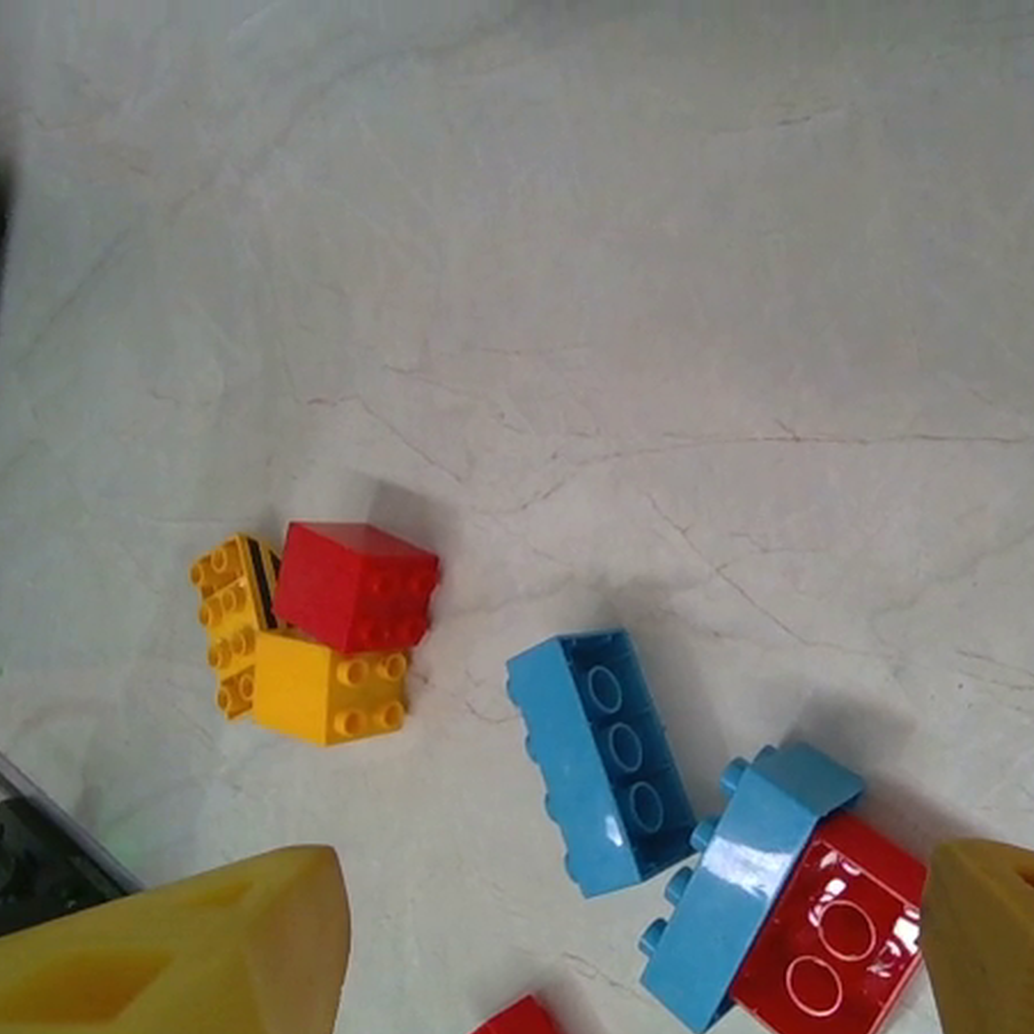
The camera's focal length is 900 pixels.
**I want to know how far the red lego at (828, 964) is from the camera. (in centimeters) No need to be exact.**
Approximately 20cm.

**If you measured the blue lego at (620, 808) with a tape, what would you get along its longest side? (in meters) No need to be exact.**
Approximately 0.06m.

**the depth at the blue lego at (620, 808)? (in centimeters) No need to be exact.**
Depth: 22cm.

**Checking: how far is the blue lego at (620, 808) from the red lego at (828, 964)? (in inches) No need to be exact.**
roughly 2in

